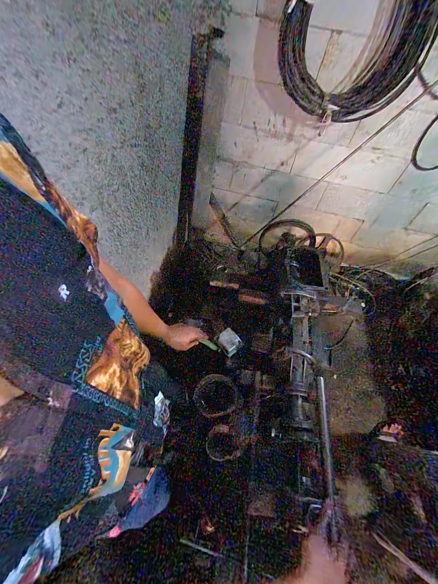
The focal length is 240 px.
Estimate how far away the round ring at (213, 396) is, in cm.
70.8
